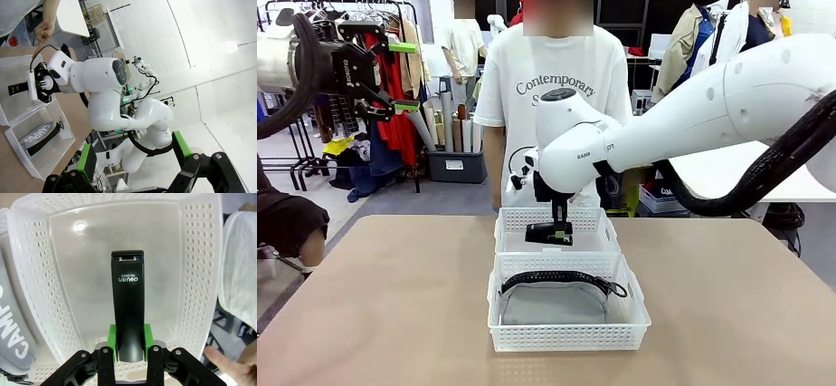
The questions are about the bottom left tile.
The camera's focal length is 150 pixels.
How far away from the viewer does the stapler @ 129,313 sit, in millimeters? 135
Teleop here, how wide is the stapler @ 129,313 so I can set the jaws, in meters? 0.028
